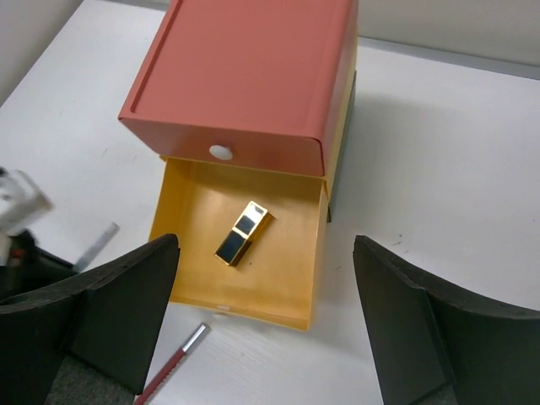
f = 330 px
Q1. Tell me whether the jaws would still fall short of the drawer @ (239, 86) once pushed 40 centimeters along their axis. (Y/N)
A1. N

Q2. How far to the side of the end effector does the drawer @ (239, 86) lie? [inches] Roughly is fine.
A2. left: 1 inch

